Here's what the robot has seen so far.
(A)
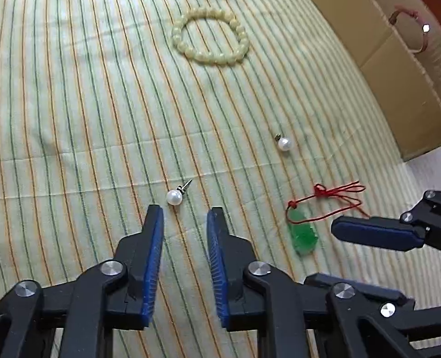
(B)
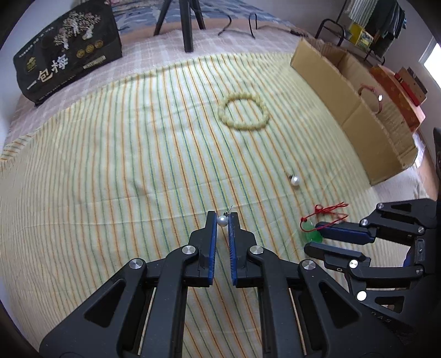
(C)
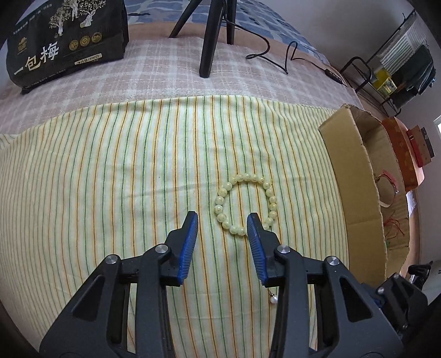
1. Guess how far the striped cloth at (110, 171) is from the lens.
~12.6 centimeters
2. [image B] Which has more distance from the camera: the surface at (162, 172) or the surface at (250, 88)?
the surface at (250, 88)
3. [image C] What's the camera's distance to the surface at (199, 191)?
~14.2 centimeters
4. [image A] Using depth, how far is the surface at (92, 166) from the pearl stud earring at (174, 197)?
~4.7 centimeters
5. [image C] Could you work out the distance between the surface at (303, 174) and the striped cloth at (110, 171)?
~19.8 centimeters
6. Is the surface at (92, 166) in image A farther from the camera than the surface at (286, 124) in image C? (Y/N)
N
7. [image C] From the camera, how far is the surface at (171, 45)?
~21.2 centimeters
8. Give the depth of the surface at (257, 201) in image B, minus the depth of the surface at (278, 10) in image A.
-7.8 centimeters
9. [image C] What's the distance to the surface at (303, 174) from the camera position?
~17.9 centimeters
